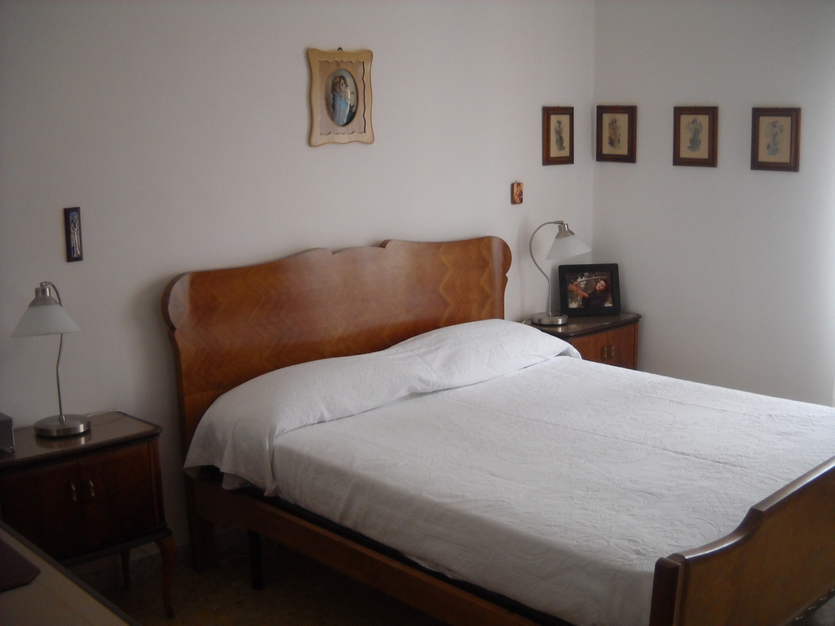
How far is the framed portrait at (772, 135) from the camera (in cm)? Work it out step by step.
Edges: (775, 107), (775, 171)
Real span: about 26.8 cm
Span in pixels = 171 - 107 = 64 px
Focal length: about 990 px
Depth = focal length * real span / span in pixels = 990 * 26.8 / 64 = 414.6 cm
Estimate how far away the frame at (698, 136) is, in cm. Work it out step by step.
Edges: (695, 106), (695, 166)
Real span: about 27.0 cm
Span in pixels = 166 - 106 = 60 px
Depth = focal length * real span / span in pixels = 990 * 27.0 / 60 = 445.5 cm
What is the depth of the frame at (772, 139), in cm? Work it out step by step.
Edges: (775, 107), (775, 171)
Real span: about 26.8 cm
Span in pixels = 171 - 107 = 64 px
Depth = focal length * real span / span in pixels = 990 * 26.8 / 64 = 414.6 cm
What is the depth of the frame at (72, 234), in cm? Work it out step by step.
Edges: (71, 207), (75, 261)
Real span: about 17.6 cm
Span in pixels = sqrt((75 - 71)^2 + (261 - 207)^2) = 54 px
Depth = focal length * real span / span in pixels = 990 * 17.6 / 54 = 322.7 cm
